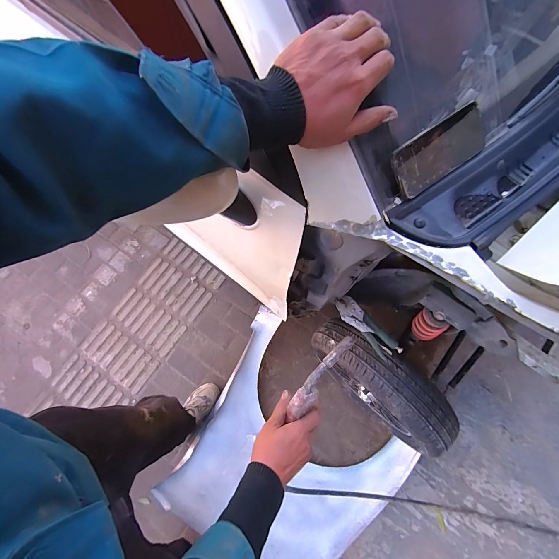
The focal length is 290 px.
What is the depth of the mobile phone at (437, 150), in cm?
42.9
